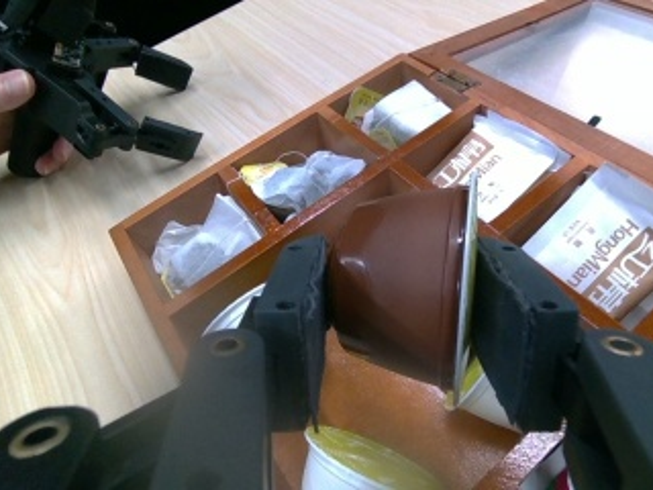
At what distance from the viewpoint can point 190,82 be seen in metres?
0.402

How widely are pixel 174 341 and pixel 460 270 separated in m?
0.135

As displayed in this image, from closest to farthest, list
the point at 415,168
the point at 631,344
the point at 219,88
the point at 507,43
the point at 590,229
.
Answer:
the point at 631,344, the point at 590,229, the point at 415,168, the point at 507,43, the point at 219,88

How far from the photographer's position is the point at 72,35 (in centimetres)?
30.1

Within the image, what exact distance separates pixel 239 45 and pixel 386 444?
376 mm

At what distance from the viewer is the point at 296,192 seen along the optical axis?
217 millimetres

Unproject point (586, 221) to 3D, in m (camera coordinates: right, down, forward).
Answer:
(0.108, -0.010, 0.176)

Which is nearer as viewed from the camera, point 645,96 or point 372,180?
point 372,180

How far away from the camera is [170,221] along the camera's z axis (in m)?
0.238

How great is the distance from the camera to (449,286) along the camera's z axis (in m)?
0.083

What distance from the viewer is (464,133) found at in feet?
0.748

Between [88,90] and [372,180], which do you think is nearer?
[372,180]

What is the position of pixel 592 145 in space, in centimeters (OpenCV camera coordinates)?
(12.3, -4.6, 19.5)

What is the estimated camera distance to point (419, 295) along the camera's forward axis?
8.6 centimetres

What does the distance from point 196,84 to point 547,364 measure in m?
0.394

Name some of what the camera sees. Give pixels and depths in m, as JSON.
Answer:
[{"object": "yellow-lidded cup", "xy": [368, 470], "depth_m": 0.144}]

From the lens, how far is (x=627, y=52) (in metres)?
0.288

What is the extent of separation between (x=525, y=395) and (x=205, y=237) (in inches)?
7.31
